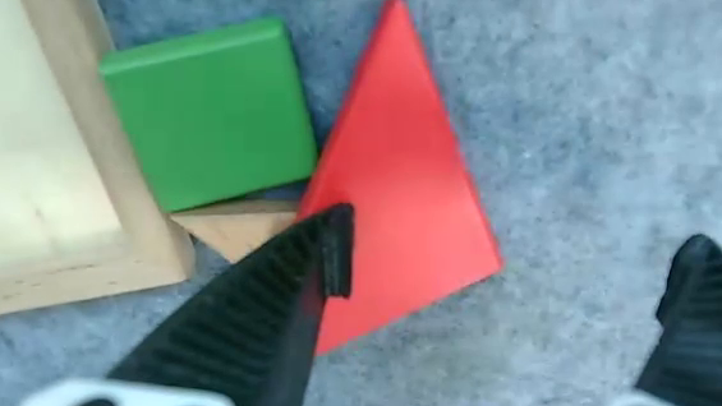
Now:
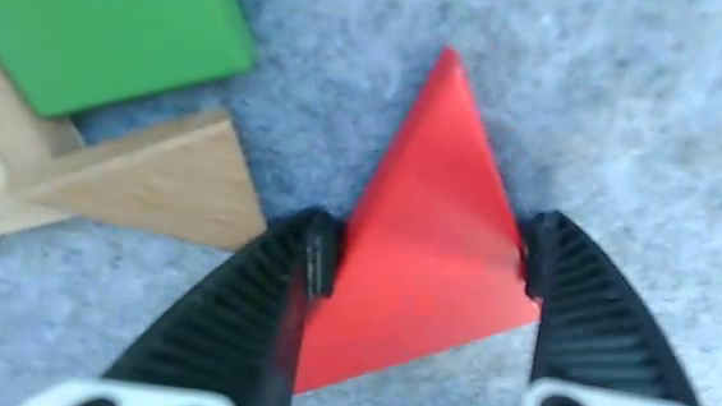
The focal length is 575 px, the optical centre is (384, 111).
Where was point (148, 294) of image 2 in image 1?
hidden
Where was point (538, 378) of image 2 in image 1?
on the gripper
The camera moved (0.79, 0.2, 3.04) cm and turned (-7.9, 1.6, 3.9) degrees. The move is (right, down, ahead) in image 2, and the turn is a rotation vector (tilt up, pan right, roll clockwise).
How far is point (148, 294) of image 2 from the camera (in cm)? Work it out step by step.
Same point in image 1: hidden, so can't triangulate
Depth by eye ≈ 13.5 cm
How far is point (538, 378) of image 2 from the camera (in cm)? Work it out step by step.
Same point in image 1: it moves with the camera, so can't triangulate
Depth by eye ≈ 8.0 cm
